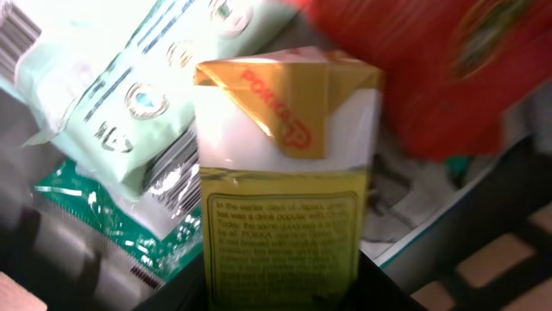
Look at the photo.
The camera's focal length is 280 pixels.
Which fits the blank to make this true, farther from or closer to: 'the pale green packet at (131, 117) is ___ the camera than the yellow packet at (286, 102)'?
1: closer to
2: farther from
2: farther from

To have a horizontal scan of the image reach the pale green packet at (131, 117) only after the yellow packet at (286, 102), should it begin at the right or left edge?
1: right
2: left
1: right

Cutting a strip off one side of this photo to lose the pale green packet at (131, 117) but keep the yellow packet at (286, 102), which side should I cut, right or left?
1: right
2: left
2: left

First claim: the pale green packet at (131, 117) is closer to the camera than the yellow packet at (286, 102). Second claim: the yellow packet at (286, 102) is closer to the camera than the pale green packet at (131, 117). Which should be rejected, the second claim or the first claim?
1: the second claim
2: the first claim
2: the first claim

